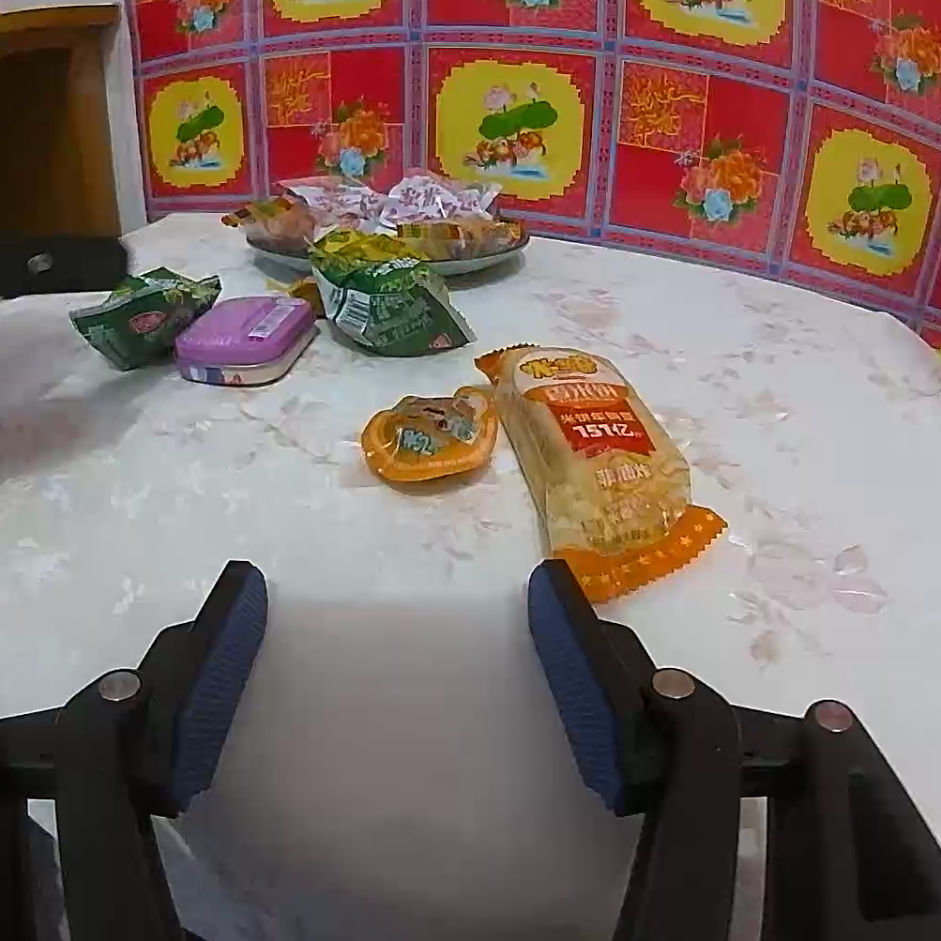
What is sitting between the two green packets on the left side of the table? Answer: A small purple tin
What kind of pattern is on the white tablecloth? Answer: It has a faint pinkish floral pattern.
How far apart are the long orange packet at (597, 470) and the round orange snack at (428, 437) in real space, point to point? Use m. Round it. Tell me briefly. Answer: ~0.05 m
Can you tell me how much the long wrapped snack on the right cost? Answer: No, I can't tell its price from what I can see.
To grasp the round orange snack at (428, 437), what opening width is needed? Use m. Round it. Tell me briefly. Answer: It's about 0.04 m across.
